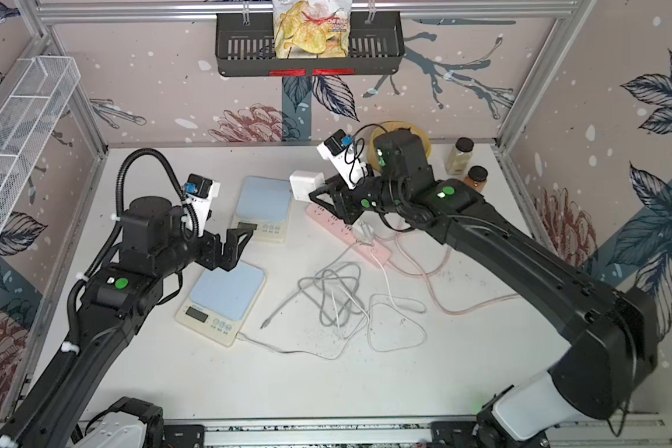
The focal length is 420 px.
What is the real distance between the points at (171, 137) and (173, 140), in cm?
1.5
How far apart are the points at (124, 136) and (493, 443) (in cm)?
112.6
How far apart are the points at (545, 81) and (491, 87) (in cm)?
13.3
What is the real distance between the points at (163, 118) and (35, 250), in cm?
47.9
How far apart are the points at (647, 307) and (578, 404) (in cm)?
13.0
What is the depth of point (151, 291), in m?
0.549
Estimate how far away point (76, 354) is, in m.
0.469
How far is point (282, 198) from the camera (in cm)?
108.2
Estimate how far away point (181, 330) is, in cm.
89.1
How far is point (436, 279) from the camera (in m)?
0.960
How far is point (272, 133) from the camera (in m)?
1.255
